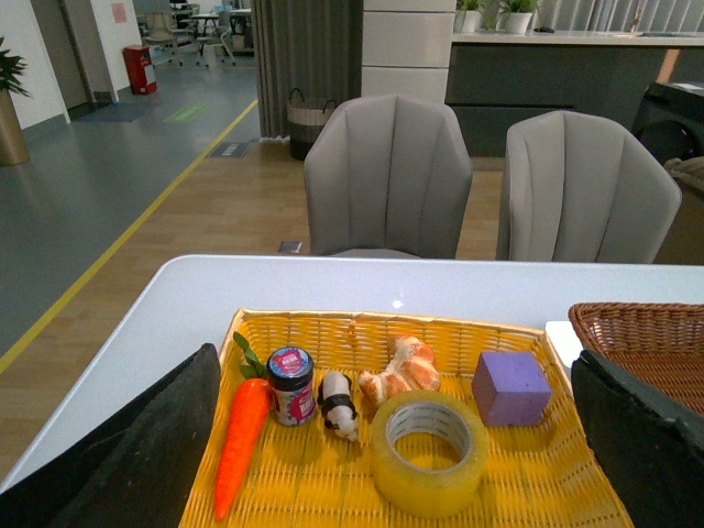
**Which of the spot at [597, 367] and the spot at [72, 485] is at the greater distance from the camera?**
spot at [597, 367]

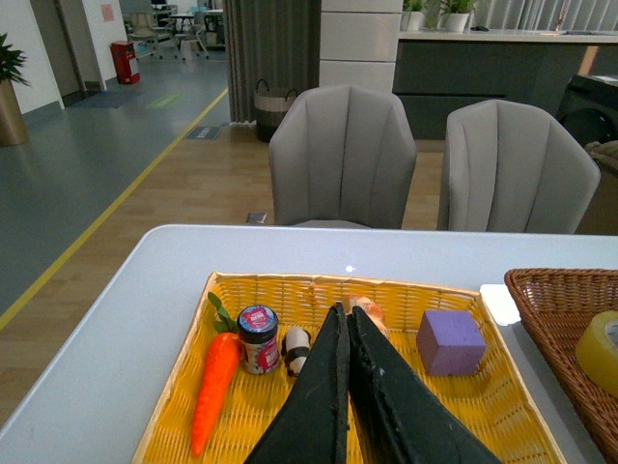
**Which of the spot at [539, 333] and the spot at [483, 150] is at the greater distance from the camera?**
spot at [483, 150]

